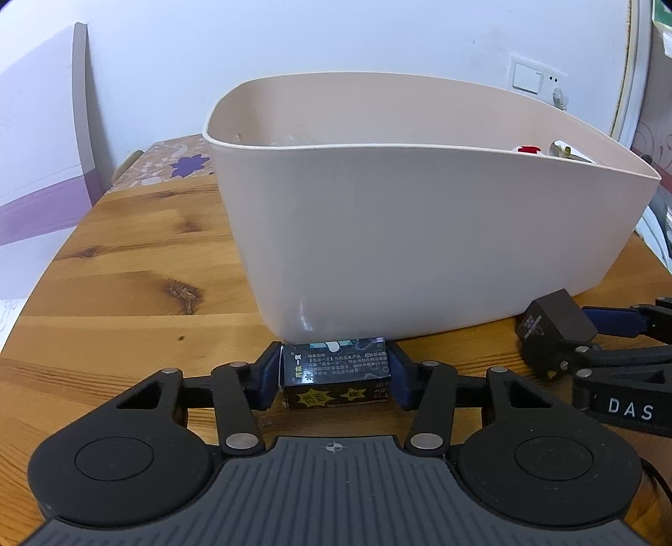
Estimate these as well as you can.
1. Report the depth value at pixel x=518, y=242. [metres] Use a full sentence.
In this image, the depth of pixel x=518, y=242 is roughly 0.121 m.
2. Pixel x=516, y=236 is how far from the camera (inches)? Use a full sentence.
The distance between the lens and pixel x=516, y=236 is 4.6 in.
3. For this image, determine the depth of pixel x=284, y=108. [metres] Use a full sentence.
Pixel x=284, y=108 has a depth from the camera of 0.240 m.
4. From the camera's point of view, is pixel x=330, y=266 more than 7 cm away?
Yes
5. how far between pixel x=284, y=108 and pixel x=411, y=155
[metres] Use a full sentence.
In the real scene, pixel x=284, y=108 and pixel x=411, y=155 are separated by 0.201 m, point to point.
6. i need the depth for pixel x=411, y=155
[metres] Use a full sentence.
Pixel x=411, y=155 is at a depth of 0.085 m.
